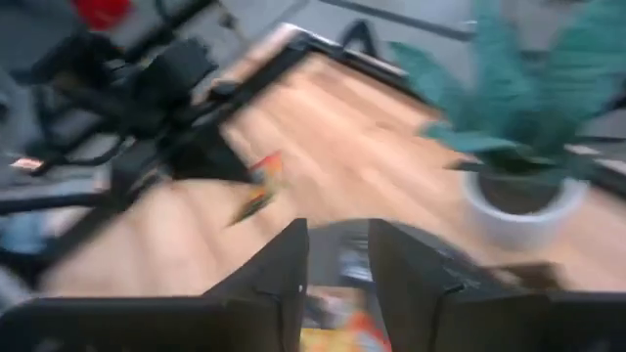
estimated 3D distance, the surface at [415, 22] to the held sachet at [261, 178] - 207cm
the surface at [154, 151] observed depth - 25cm
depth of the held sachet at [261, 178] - 31cm
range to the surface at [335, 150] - 51cm
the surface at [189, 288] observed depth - 47cm
